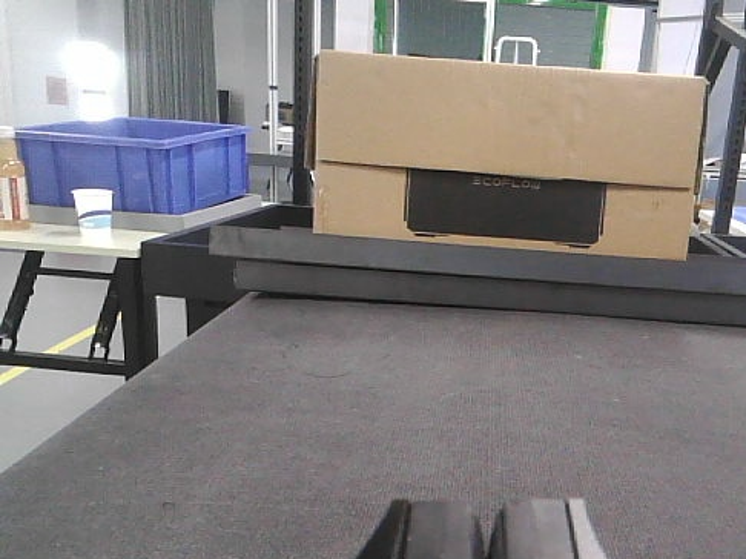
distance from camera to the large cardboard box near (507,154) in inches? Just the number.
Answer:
34.8
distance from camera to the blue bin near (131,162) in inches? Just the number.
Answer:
54.8
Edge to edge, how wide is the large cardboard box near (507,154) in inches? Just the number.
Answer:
8.1
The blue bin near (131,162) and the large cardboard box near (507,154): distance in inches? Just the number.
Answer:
32.8
